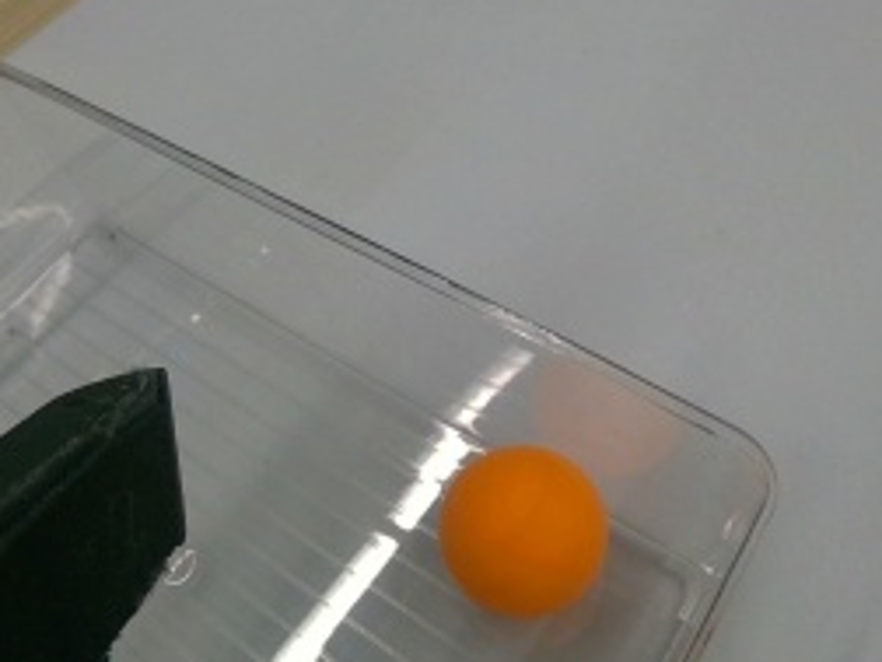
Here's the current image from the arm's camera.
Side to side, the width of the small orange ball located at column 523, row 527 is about 4.1 cm.
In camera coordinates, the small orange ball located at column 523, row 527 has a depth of 17.1 cm.
